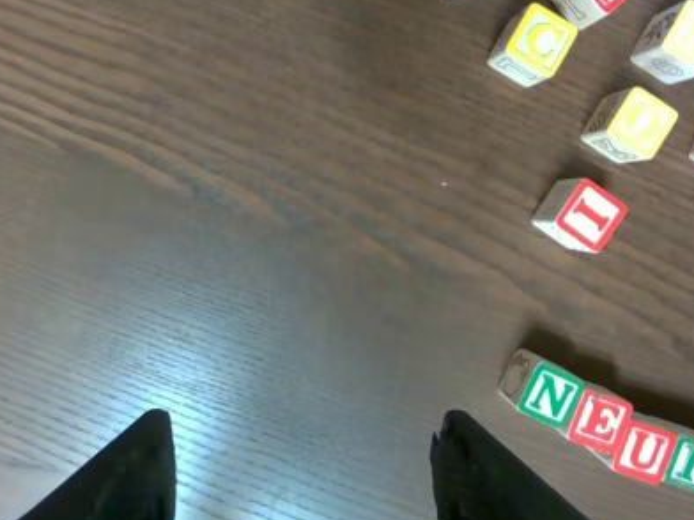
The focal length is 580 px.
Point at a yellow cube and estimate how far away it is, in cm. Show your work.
Pixel: (627, 128)
Endpoints: (599, 105), (661, 146)
Size in the image = sqrt((661 - 599)^2 + (146 - 105)^2) = 74 px
True size: about 3.9 cm
Distance from the camera = focal length * true size / size in the image = 580 * 3.9 / 74 = 30.6 cm
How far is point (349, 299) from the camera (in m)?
0.337
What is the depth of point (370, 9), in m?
0.326
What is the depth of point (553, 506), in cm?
6.3
